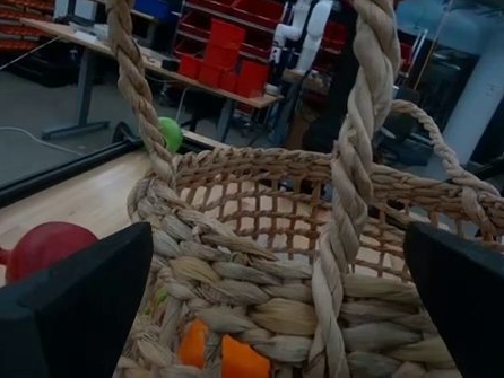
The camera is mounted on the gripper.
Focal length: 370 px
Swiping the red fruit at 57,238 away from the gripper: left or right, from the camera's view? -> left
To set a sponge in the same half of the image as the red fruit at 57,238, should the robot put it in the right or left half? -> left
